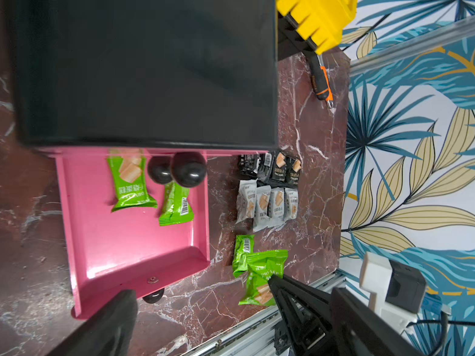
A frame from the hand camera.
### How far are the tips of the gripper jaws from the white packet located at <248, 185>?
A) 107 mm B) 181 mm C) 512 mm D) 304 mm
D

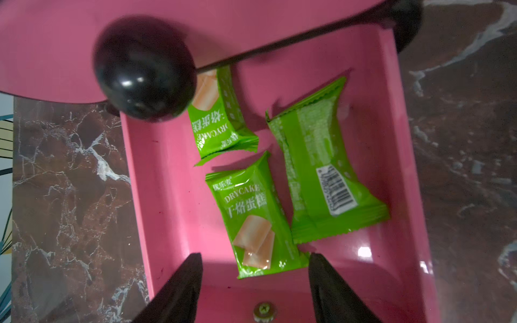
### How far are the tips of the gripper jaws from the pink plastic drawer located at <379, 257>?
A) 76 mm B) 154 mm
A

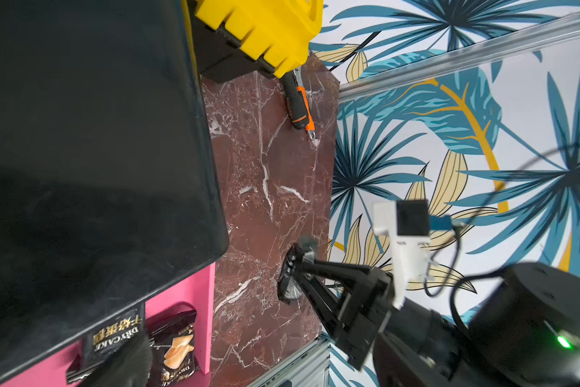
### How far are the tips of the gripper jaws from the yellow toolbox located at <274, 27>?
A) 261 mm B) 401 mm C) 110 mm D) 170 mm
A

